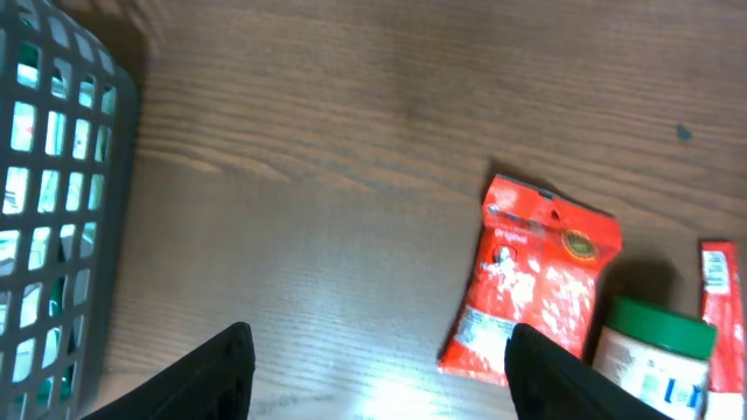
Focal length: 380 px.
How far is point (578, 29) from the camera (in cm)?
31.8
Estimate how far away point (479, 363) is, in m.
0.301
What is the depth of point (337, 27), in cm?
32.5
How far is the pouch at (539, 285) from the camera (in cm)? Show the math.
Physical span ~ 9.4 cm
Edges: (472, 267), (595, 300)
Span in the image = sqrt((595 - 472)**2 + (300 - 267)**2) = 127 px
Depth = focal length * physical span / span in the image = 380 * 9.4 / 127 = 28.1 cm
